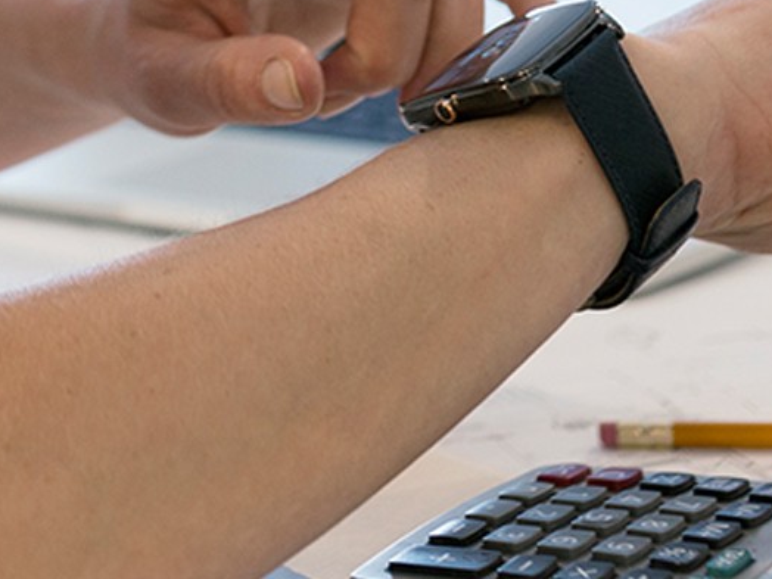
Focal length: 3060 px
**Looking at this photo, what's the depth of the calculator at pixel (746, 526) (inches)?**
Roughly 24.7 in from the viewpoint.

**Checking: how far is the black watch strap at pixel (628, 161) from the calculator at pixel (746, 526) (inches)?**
Estimated: 3.1 in.

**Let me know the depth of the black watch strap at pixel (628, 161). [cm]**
Around 64.2 cm.

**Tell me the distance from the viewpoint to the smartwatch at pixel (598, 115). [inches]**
25.3 in, roughly.

